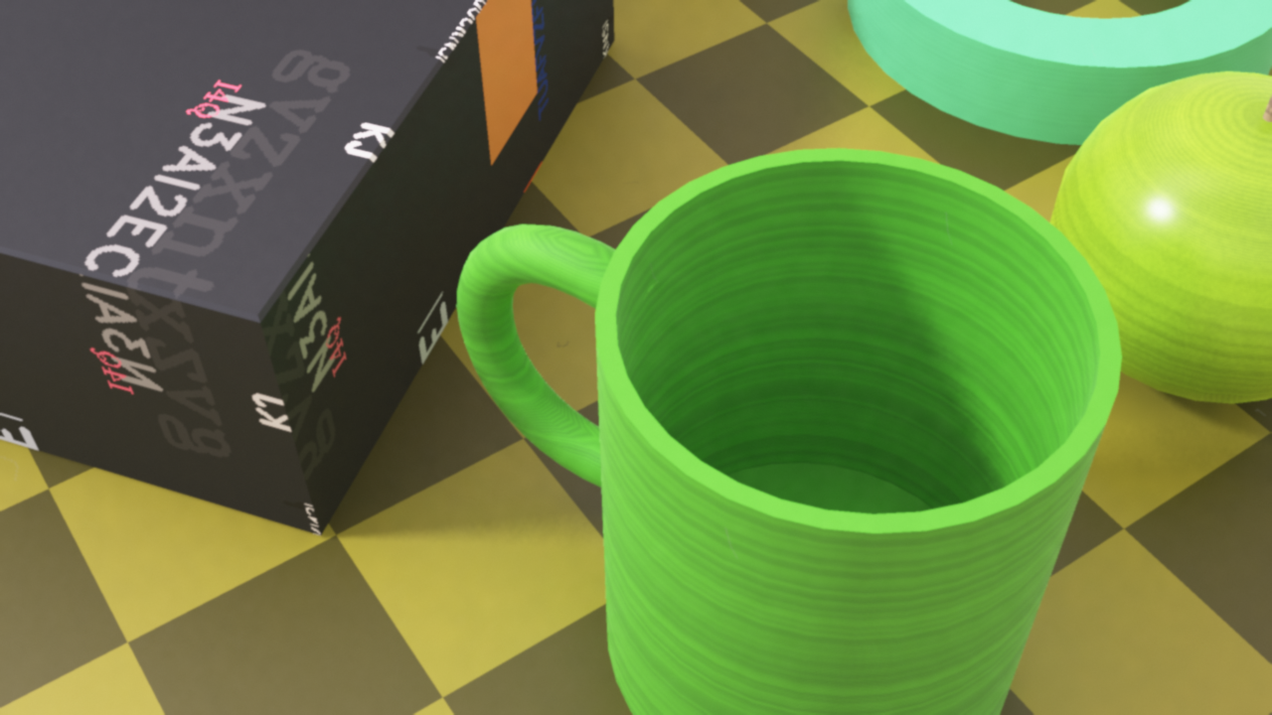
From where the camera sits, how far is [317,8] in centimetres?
30.3

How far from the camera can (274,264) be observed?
0.835ft

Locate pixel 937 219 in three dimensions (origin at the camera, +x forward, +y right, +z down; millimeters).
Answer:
(243, 49, -22)

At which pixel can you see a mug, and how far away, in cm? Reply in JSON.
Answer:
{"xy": [824, 399], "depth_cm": 28.4}

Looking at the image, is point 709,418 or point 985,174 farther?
point 985,174

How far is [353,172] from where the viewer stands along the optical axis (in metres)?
0.270

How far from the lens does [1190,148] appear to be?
27.9 centimetres

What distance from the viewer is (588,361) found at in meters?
0.323

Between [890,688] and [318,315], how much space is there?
0.119m

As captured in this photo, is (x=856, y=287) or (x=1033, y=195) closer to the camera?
(x=856, y=287)

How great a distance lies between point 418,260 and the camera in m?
0.305

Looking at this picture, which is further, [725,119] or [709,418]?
[725,119]

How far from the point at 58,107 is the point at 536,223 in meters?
0.112

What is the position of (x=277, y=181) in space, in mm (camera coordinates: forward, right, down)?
(269, -64, -32)

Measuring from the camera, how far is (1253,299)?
0.273 m

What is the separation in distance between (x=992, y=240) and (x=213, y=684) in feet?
0.520

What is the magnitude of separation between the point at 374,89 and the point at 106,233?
0.058m

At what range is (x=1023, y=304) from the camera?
0.786 ft
